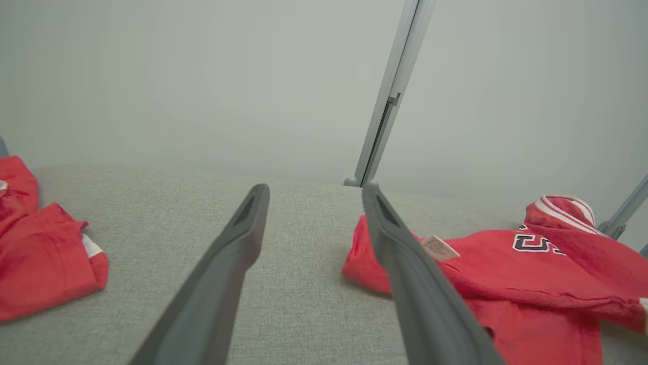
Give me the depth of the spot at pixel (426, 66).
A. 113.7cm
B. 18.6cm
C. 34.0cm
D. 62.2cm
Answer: D
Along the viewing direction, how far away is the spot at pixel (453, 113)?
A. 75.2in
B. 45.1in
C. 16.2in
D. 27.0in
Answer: D
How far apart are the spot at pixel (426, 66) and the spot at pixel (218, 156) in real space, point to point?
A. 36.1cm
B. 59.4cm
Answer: B
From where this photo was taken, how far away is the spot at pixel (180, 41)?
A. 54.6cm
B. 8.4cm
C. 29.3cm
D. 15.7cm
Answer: A
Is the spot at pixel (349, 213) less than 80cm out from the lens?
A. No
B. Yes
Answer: B
